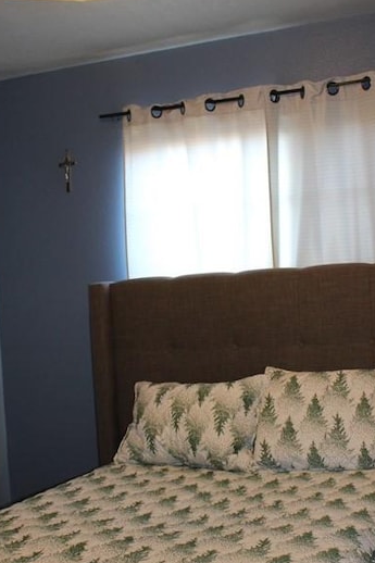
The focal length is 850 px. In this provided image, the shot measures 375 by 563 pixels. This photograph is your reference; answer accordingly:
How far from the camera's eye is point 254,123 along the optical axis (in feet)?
12.5

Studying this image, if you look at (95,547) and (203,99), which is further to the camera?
(203,99)

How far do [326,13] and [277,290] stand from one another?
1203 mm

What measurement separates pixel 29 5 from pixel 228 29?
899 millimetres

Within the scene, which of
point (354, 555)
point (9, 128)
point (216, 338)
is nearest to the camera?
point (354, 555)

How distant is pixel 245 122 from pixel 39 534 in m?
2.11

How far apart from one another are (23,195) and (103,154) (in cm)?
52

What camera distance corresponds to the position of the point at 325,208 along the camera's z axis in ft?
12.0

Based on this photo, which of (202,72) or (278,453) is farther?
(202,72)

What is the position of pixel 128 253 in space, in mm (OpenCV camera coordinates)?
(-279, -131, 4052)

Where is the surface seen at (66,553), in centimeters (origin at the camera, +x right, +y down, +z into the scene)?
(-32, 72, 223)

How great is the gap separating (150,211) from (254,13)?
3.31 feet

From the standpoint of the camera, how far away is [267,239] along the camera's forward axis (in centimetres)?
377

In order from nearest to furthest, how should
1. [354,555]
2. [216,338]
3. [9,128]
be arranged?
[354,555]
[216,338]
[9,128]

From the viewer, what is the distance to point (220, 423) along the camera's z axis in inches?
125

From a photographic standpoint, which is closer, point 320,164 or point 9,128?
point 320,164

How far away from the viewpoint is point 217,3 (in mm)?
3451

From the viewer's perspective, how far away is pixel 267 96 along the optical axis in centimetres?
378

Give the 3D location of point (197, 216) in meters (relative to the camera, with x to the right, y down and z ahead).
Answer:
(0.05, -0.29, 3.88)

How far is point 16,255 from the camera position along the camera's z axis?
4.43m

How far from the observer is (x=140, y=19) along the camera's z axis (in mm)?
3615

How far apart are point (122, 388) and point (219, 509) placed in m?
1.28

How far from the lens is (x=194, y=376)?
365 centimetres
